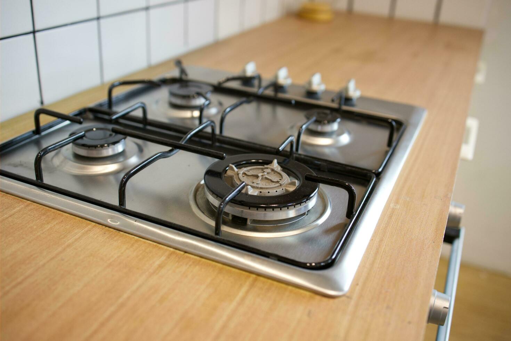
When sizing up the small burner cap at x=98, y=142 and the large burner cap at x=261, y=180, the larger one is the large burner cap.
Seen from the camera, the large burner cap at x=261, y=180 lies at a depth of 872 millimetres.
